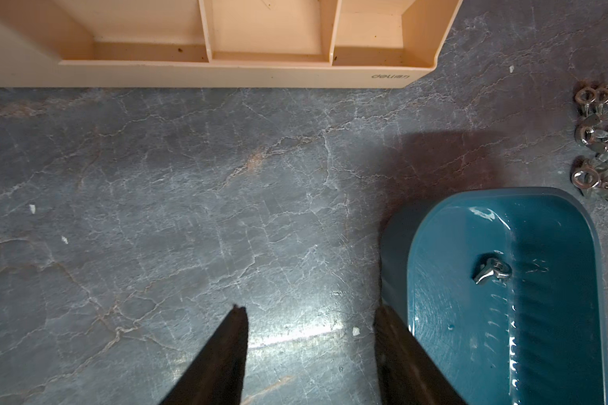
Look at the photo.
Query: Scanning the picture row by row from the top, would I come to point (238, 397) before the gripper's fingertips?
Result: no
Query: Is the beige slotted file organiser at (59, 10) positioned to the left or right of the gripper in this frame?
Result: left
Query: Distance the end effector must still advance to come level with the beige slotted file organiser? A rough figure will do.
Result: 108 millimetres
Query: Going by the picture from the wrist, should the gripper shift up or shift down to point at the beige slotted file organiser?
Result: up
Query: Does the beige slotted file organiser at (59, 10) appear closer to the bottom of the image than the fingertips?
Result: no
